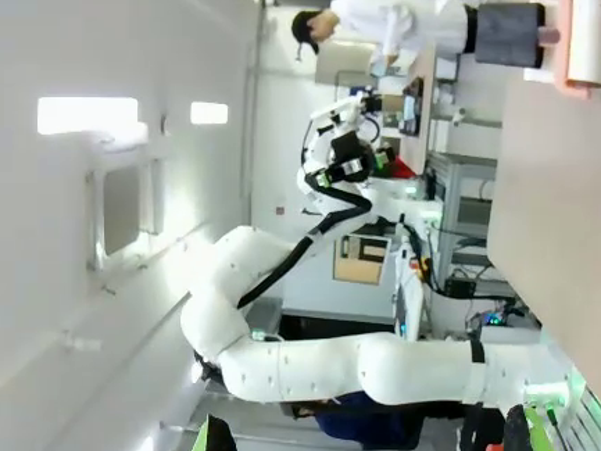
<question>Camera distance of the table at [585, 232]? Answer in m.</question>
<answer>The table at [585, 232] sits about 0.549 metres away.</answer>
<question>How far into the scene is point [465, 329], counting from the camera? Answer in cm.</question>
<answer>Estimated at 244.9 centimetres.</answer>
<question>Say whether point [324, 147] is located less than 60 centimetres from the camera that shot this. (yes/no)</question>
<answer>no</answer>
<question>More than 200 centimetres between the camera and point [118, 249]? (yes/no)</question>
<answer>yes</answer>
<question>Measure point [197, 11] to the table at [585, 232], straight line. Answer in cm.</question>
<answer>It comes to 403.1 centimetres.</answer>
